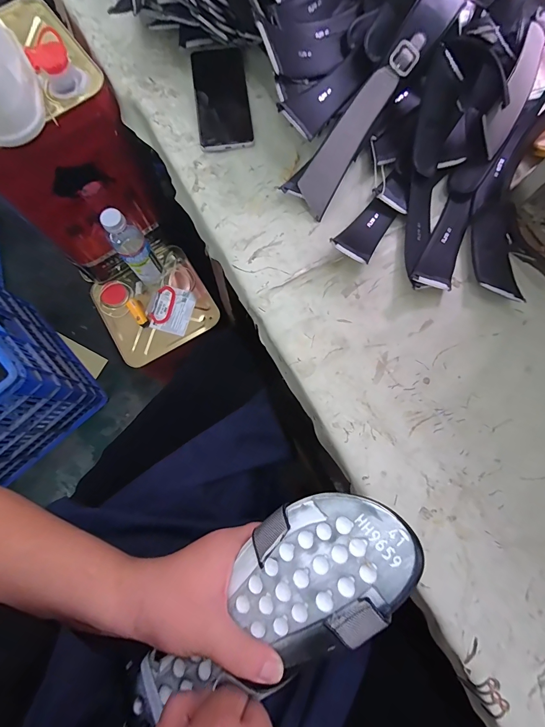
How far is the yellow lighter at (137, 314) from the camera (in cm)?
75.5
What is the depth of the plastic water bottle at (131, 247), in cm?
68.3
